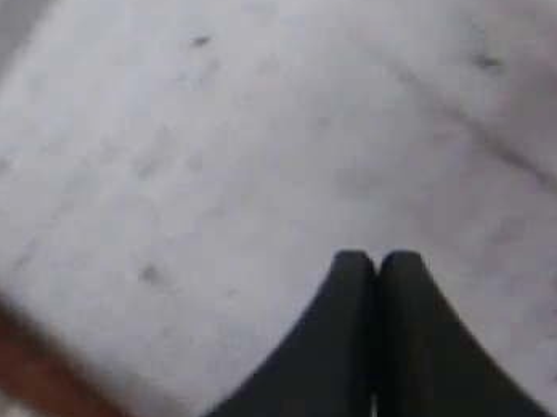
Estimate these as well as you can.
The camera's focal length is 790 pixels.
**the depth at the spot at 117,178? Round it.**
18 cm.

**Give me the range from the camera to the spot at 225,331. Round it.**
19 cm.

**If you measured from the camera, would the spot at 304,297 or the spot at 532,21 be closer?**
The spot at 532,21.

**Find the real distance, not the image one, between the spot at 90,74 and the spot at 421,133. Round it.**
7 cm.

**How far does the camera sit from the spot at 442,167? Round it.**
17 cm.

